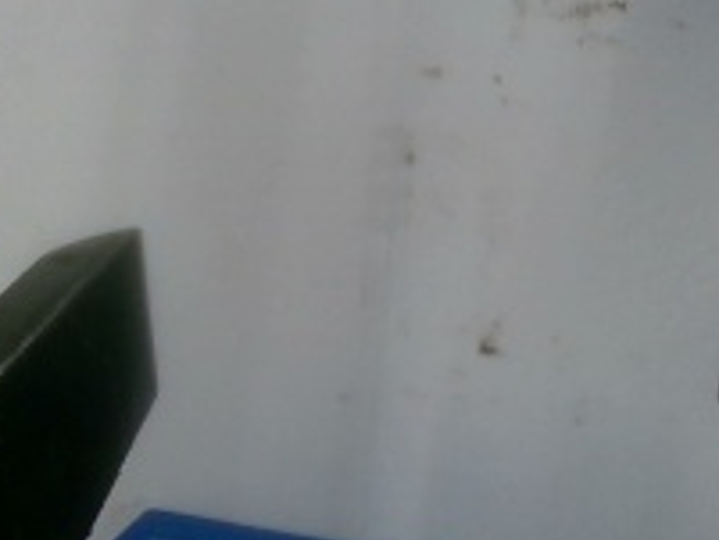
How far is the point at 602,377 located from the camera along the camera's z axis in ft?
0.93

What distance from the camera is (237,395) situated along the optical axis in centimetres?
30.4

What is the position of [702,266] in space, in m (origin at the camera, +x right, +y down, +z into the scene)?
(0.122, -0.001, 0.275)

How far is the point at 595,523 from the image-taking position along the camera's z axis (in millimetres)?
291

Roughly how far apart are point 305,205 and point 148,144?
0.07 m

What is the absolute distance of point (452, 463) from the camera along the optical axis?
0.30 metres

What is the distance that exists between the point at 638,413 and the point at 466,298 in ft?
0.25

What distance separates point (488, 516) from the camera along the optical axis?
0.30m

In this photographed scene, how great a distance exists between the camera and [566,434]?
288 mm

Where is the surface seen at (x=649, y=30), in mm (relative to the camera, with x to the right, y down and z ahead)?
(101, -84, 267)

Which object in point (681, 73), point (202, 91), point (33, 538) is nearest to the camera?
point (33, 538)

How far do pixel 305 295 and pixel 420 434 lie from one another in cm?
6.8

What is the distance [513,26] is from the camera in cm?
27.3

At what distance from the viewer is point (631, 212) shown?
27.6 cm

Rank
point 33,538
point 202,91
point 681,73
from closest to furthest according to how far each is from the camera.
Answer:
point 33,538 → point 681,73 → point 202,91

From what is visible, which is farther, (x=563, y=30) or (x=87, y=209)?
(x=87, y=209)

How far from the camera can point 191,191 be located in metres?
0.30

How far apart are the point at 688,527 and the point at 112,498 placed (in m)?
0.22

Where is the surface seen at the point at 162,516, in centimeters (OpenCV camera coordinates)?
(-7.8, 9.7, 30.9)

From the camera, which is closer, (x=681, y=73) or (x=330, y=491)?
(x=681, y=73)

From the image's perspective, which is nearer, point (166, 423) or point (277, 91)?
point (277, 91)

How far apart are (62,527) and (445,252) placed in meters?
0.22
